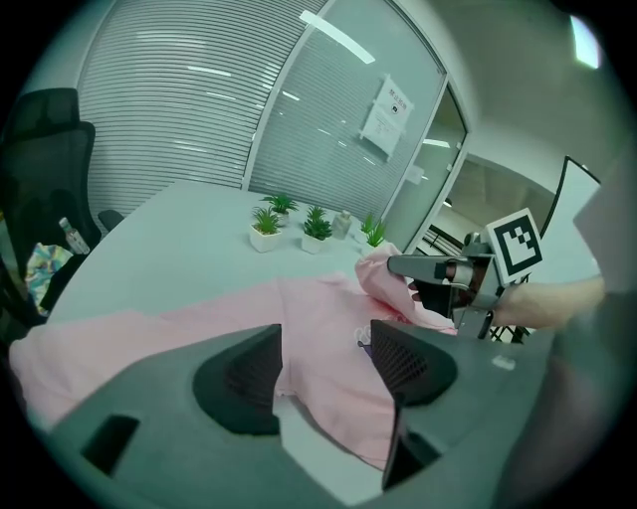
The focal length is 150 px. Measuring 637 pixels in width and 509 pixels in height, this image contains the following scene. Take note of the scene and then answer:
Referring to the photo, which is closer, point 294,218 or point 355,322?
point 355,322

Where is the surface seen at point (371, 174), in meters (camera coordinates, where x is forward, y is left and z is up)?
(0.988, -0.349, 0.561)

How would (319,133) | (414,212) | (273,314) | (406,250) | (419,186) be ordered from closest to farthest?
(273,314)
(319,133)
(419,186)
(414,212)
(406,250)

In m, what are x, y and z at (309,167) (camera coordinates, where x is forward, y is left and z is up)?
(0.778, 0.081, 0.476)

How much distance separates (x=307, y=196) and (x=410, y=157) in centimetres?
95.7

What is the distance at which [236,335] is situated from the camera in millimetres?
65

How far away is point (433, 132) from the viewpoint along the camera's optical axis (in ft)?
3.731

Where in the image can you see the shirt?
[189, 328]

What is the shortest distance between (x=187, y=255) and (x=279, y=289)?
17.5 centimetres

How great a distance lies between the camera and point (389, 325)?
77 millimetres

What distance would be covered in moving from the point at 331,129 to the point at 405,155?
0.696m

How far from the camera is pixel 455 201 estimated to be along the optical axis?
406.8cm

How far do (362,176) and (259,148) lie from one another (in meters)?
0.684

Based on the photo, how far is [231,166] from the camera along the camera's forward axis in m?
0.597

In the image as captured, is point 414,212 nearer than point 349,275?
No

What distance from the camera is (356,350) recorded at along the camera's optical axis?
188mm

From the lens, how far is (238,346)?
0.055 meters

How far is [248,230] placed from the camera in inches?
14.04
